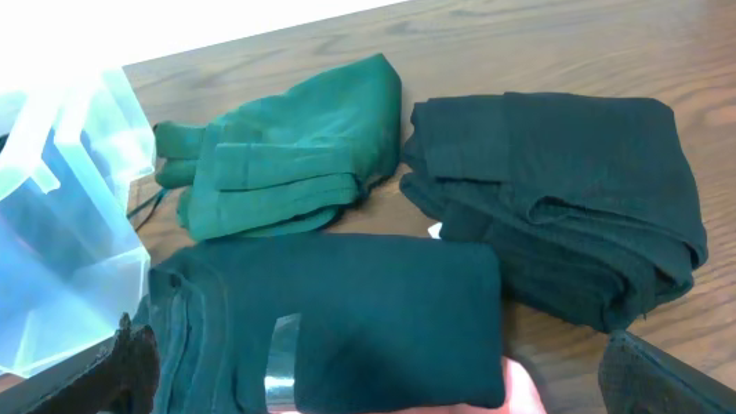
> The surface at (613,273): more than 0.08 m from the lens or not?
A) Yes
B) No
A
